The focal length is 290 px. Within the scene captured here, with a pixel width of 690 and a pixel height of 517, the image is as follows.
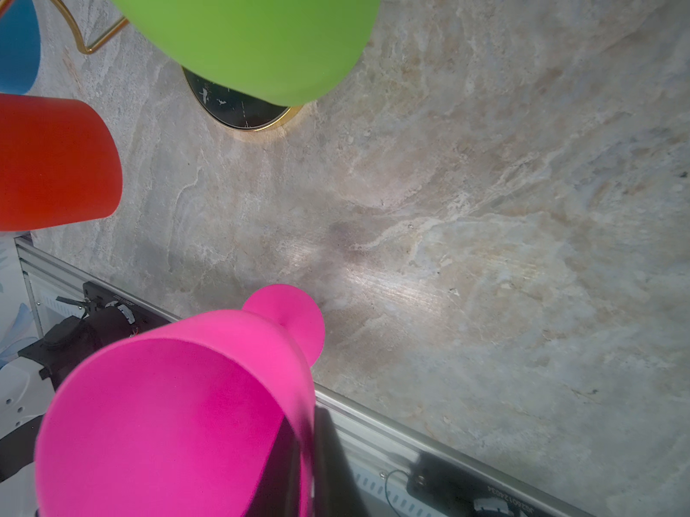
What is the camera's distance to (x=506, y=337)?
0.305 meters

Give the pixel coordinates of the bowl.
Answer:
[174,416]

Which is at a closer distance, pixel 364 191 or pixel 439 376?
pixel 364 191

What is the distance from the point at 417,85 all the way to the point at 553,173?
0.126m

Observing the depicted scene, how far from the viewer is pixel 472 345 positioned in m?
0.317

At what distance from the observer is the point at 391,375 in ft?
1.172

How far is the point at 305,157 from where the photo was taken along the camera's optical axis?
299 mm

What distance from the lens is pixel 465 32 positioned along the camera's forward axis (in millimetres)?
236

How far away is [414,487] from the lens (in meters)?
0.397

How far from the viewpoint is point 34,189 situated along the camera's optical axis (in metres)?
0.149

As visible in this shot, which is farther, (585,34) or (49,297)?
(49,297)

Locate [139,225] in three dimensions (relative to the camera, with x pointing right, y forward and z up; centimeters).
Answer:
(-30.7, 39.5, 4.6)

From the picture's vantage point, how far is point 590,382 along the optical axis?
0.298 m

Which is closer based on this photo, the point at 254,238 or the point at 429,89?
the point at 429,89

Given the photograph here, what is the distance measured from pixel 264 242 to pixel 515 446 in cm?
35.1

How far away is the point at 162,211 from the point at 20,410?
0.284 metres

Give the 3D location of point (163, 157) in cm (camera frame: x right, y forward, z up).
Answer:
(-23.5, 34.6, 12.2)

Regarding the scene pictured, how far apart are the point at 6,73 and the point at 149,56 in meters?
0.168
